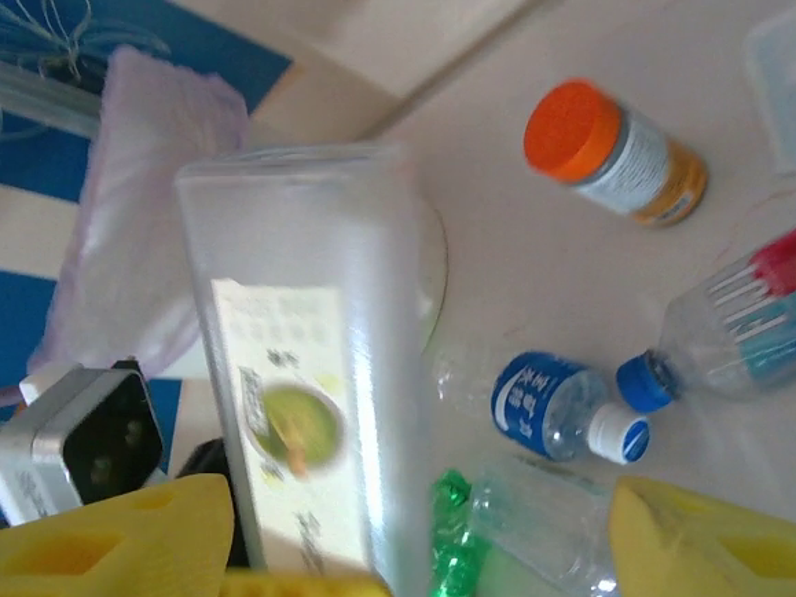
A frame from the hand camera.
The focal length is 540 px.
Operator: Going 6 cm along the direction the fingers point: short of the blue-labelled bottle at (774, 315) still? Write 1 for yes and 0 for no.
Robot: 1
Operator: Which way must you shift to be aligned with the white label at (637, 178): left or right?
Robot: Right
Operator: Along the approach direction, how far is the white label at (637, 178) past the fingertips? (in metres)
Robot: 0.227 m
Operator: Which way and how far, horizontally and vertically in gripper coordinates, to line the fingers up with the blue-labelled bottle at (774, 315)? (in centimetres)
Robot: 15.6 cm right / 3.6 cm down
